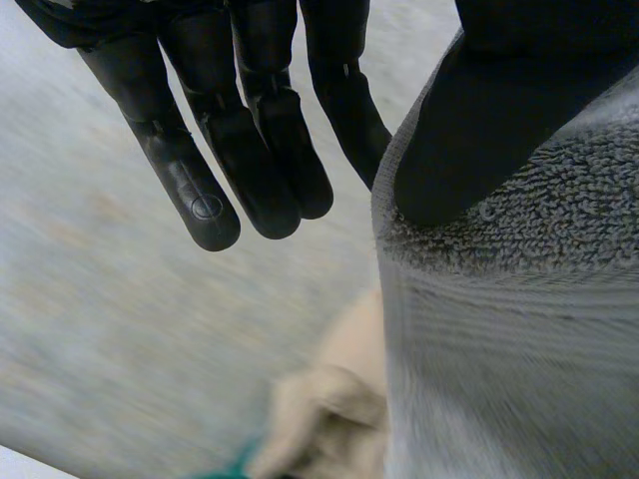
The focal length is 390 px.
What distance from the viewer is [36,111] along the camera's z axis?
0.50m

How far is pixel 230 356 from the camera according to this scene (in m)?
0.55

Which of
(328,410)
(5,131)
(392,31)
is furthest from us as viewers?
(392,31)

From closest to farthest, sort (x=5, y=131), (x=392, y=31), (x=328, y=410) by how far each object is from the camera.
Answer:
(x=328, y=410) < (x=5, y=131) < (x=392, y=31)

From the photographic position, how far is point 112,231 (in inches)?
20.51

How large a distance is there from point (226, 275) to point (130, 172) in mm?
190

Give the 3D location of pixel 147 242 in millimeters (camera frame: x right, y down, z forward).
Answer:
(-235, 0, 530)

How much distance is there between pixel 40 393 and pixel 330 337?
399mm

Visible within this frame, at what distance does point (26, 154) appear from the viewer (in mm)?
500

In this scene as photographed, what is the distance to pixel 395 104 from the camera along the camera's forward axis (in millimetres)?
602

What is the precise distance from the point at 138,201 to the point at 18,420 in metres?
0.32

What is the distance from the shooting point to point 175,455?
537mm

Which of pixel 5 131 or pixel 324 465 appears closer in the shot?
pixel 324 465

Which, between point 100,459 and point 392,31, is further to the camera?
point 392,31

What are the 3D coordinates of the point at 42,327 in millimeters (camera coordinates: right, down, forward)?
(-361, 110, 504)

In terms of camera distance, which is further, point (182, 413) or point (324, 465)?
point (182, 413)

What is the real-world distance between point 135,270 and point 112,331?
86 millimetres

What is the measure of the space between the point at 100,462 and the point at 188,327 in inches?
8.23

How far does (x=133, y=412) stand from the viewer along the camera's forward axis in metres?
0.53

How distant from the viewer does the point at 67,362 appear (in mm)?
510

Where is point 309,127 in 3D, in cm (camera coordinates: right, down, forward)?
(-1.7, -17.0, 57.5)

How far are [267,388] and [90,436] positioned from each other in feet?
0.78

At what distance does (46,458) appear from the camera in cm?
50.4
